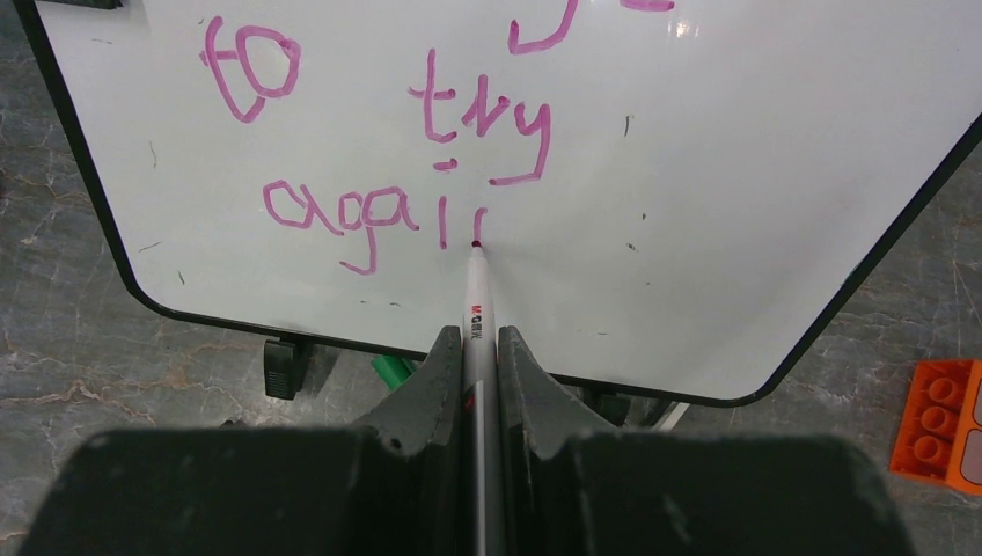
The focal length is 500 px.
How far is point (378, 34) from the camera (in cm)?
14.5
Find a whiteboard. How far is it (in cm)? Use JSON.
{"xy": [690, 145], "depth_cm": 15.6}
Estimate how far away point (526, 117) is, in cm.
15.6
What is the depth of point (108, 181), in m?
0.184
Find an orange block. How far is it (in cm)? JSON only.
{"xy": [936, 458], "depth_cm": 24.2}
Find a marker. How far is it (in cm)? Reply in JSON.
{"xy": [482, 425], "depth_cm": 10.2}
